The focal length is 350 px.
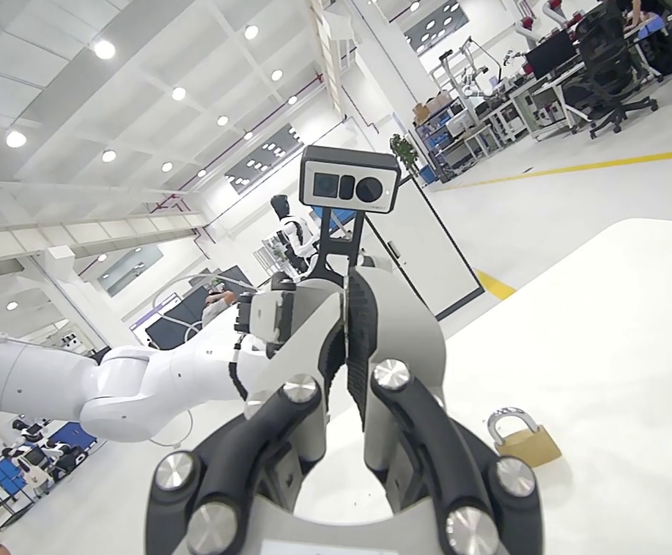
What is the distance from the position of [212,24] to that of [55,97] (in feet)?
6.670

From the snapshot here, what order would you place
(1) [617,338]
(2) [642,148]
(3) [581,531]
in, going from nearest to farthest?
(3) [581,531] < (1) [617,338] < (2) [642,148]

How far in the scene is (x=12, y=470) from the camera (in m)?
4.252

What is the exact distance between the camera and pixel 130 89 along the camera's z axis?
430.3 cm

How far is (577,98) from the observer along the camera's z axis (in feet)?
13.081

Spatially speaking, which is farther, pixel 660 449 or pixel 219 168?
pixel 219 168

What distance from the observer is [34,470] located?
4.371 metres

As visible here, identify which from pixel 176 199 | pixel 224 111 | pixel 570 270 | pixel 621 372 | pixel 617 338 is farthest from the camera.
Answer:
pixel 176 199

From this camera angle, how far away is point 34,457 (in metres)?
4.403

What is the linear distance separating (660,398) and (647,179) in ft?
8.973

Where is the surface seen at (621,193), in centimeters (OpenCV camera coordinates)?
(190.6, -56.2, 228.6)

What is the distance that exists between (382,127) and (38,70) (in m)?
5.024

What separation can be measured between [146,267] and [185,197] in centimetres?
150.4

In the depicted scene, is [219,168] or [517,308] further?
[219,168]

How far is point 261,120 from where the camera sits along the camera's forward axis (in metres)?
6.508

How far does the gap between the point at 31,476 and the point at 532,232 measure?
6.673m

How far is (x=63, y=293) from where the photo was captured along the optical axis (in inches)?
190.94

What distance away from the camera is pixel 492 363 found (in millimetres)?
440

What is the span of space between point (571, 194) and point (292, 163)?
14.947ft

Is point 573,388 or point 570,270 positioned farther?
point 570,270

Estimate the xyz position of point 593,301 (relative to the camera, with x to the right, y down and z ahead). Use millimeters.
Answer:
(310, 28, 412)

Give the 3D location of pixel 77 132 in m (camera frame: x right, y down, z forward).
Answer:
(-3.266, -1.861, 4.299)

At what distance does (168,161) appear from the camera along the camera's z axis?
19.796 ft
